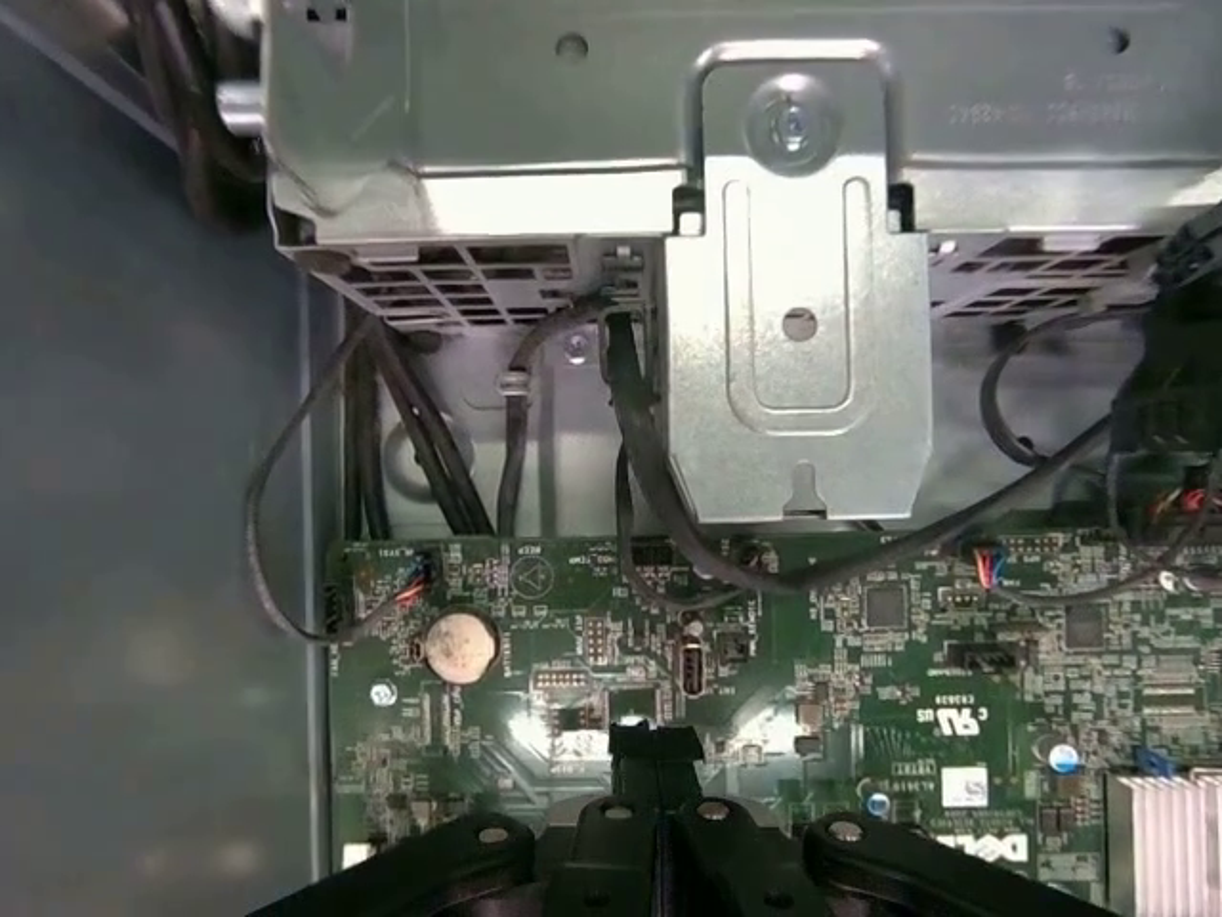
Turning the image 90 degrees counterclockwise, in which half would the metal drive bracket land, top or bottom?
Answer:
top
Bucketing x into two bins where bin 0 is the left half, which does the metal drive bracket fall in, column 0 or column 1?
Answer:
column 1
